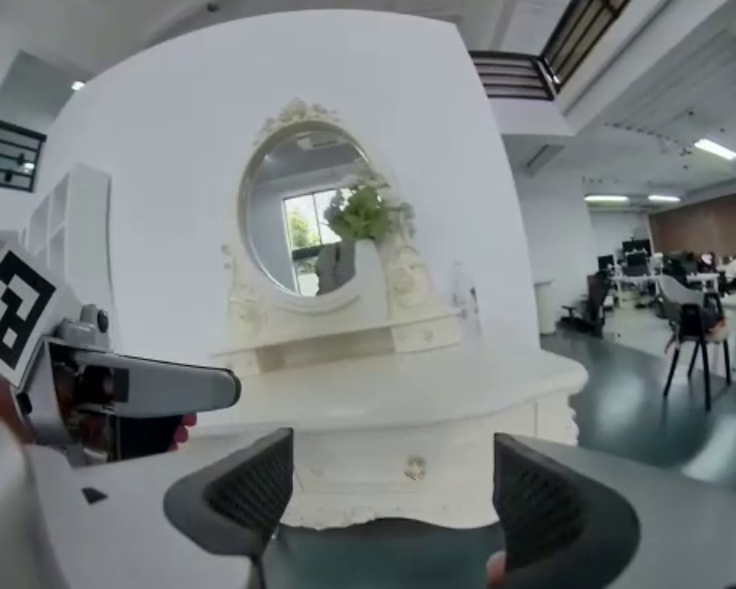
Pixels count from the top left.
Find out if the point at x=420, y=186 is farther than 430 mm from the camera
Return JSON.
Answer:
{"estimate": true}
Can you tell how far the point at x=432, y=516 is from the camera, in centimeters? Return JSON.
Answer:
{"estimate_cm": 28.7}
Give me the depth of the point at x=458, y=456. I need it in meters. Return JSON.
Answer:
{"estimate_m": 0.276}
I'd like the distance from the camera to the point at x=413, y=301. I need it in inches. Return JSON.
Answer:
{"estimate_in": 25.6}
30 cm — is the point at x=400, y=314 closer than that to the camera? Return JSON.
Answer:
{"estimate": false}
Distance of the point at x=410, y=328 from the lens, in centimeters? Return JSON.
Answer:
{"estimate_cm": 58.9}
